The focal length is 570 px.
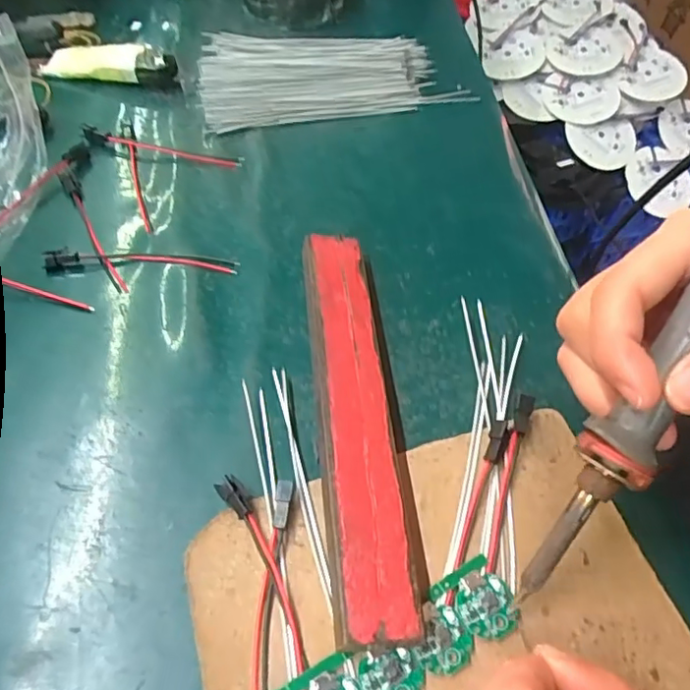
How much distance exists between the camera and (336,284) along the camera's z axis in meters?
0.286

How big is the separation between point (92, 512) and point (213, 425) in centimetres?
6.0

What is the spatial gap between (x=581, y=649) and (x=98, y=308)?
263mm

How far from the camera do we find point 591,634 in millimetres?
214

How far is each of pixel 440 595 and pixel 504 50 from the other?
0.956 meters

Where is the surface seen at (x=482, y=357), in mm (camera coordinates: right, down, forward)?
(68, 6, 286)

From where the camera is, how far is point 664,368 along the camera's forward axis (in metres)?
0.194

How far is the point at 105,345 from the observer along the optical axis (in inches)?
11.05

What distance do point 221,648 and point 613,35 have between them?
107.3 centimetres

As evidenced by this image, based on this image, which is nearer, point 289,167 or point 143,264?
point 143,264

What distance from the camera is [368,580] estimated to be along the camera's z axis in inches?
7.96

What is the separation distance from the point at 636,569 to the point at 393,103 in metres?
0.321

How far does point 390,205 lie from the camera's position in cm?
34.2

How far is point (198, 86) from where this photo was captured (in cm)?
39.9

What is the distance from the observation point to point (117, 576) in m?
0.222

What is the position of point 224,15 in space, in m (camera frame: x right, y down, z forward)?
(-0.098, -0.268, 0.466)

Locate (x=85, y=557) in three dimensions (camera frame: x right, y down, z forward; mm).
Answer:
(-102, 83, 225)

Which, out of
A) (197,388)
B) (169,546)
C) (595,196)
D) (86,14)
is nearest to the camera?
(169,546)

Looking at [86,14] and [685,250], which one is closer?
[685,250]

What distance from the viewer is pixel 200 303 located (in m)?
0.299

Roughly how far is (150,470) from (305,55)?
1.020ft

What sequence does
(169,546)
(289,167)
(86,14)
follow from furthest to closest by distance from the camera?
(86,14) → (289,167) → (169,546)

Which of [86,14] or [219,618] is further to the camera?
[86,14]
